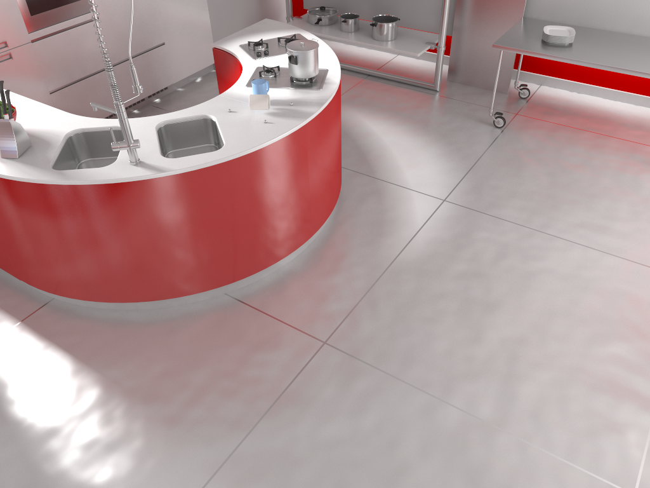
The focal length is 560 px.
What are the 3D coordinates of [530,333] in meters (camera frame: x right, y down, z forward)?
(1.08, 0.47, 2.95)

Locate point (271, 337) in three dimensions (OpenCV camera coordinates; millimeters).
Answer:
(-283, 493, 2966)

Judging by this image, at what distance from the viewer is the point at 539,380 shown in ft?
8.91

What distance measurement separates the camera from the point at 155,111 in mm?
5047

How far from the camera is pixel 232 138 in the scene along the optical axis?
9.29 ft

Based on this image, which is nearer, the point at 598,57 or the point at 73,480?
the point at 73,480

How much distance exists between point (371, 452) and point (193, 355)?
1.04m

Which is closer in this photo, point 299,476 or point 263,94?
point 299,476

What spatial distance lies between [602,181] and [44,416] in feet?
12.4

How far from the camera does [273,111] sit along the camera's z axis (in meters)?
3.05

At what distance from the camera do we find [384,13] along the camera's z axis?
545 centimetres

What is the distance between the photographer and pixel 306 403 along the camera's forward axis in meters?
2.65

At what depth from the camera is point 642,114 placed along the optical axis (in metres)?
4.77

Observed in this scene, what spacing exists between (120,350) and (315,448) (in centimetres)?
117

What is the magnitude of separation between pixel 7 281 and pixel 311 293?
1.83 metres

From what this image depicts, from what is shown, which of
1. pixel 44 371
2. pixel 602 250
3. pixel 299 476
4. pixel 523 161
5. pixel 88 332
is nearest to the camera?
pixel 299 476

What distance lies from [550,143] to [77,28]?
3.76 meters

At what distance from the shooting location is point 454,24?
16.6 feet

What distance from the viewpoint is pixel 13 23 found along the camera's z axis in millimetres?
3877

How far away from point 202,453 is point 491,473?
124 centimetres

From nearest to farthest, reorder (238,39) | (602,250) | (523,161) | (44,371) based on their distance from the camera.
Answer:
1. (44,371)
2. (602,250)
3. (238,39)
4. (523,161)

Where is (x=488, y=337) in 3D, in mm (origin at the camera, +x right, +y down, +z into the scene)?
(852, 484, 2933)
